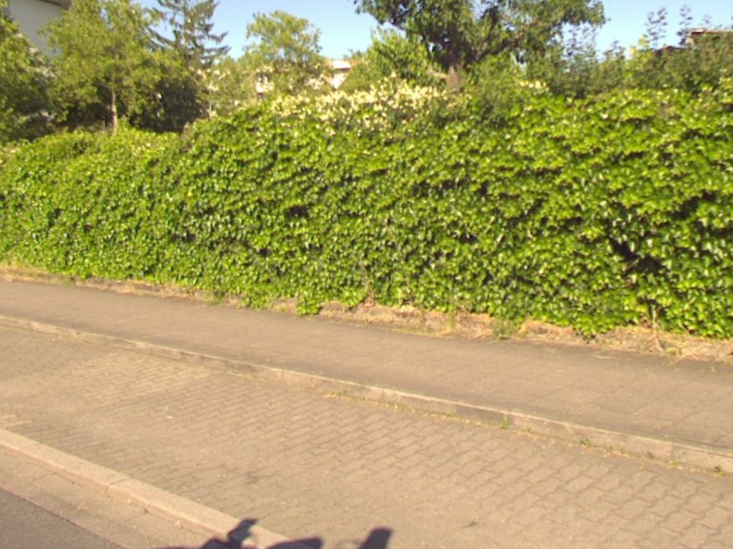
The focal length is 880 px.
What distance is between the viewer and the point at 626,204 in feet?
21.8

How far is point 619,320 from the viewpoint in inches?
271

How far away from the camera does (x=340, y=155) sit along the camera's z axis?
8.41 m

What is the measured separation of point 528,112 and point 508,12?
96.2 inches

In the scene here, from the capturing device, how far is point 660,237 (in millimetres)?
6553

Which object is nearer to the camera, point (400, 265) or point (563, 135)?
point (563, 135)

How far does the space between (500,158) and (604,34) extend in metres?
1.31

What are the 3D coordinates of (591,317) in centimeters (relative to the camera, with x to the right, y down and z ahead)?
(175, 32, 696)

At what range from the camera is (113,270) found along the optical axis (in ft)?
39.1

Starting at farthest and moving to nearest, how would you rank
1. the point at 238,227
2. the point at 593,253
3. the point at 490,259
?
the point at 238,227, the point at 490,259, the point at 593,253

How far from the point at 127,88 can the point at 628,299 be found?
184ft

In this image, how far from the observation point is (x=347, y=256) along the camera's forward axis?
8819 millimetres

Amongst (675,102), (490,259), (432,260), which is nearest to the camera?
(675,102)

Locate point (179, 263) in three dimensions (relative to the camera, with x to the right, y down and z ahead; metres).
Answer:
(-2.27, -0.14, 10.74)

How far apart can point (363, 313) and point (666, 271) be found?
2967mm

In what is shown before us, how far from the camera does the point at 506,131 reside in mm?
7186

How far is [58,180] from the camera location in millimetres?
13054

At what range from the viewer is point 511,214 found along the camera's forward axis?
723cm

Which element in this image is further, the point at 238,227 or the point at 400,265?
the point at 238,227

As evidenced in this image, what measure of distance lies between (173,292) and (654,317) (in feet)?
19.2

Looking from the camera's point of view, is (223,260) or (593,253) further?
(223,260)

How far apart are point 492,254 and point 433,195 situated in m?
0.74

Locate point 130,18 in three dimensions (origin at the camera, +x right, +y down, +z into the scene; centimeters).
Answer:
(-1437, -1516, 5248)
